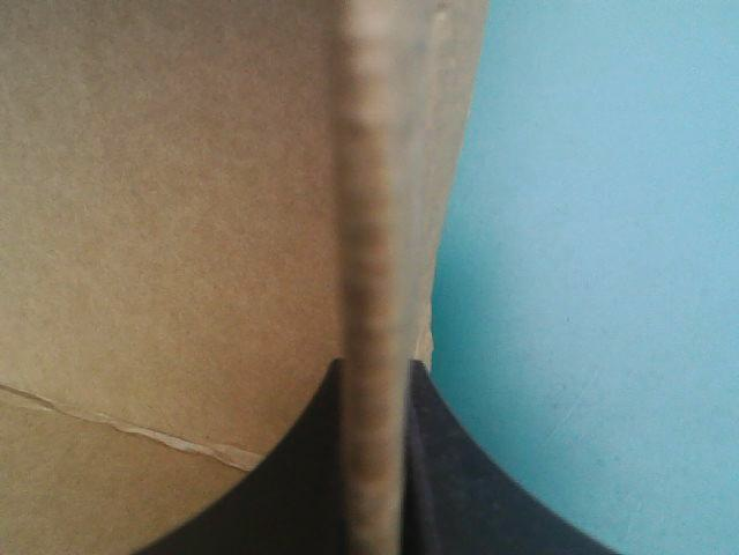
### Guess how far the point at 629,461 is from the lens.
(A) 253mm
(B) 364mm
A

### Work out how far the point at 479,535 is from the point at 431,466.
17mm

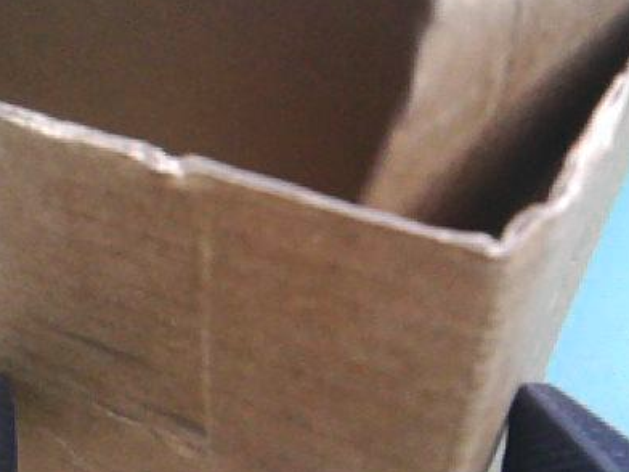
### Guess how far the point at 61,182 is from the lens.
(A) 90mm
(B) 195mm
A

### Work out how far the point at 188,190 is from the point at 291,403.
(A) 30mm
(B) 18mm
A

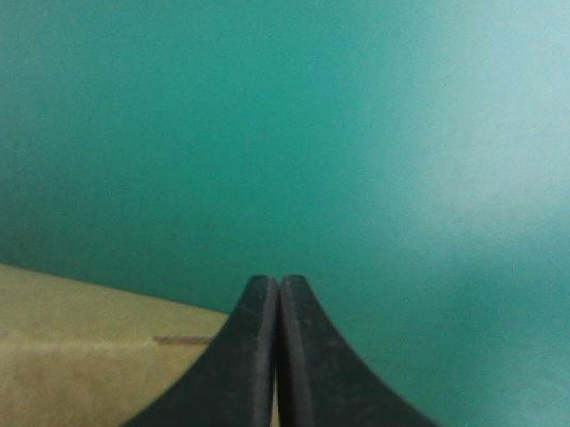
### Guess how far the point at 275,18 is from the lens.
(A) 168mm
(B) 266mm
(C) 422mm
B

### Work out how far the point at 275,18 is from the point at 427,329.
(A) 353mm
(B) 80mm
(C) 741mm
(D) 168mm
D

